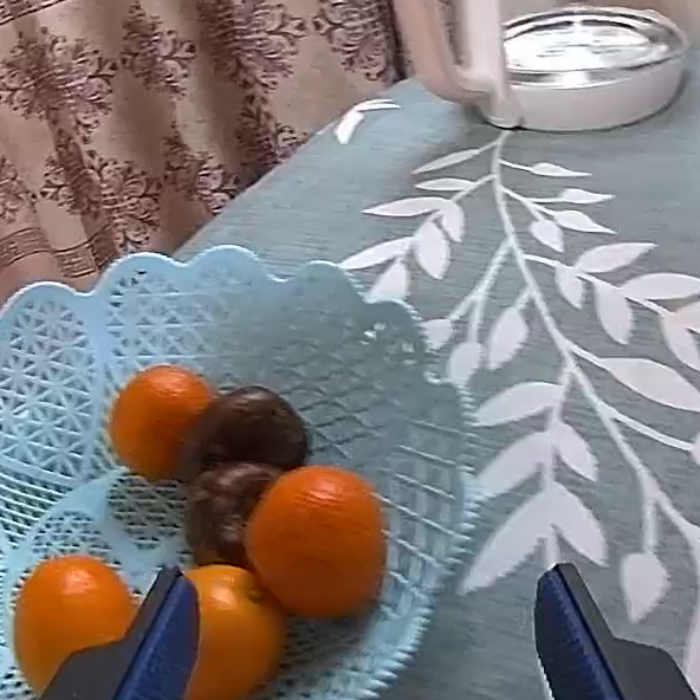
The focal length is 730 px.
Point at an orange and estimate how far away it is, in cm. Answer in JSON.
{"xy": [317, 540], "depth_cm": 17.2}
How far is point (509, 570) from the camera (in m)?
0.206
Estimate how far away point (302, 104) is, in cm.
69.4
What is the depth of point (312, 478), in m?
0.180
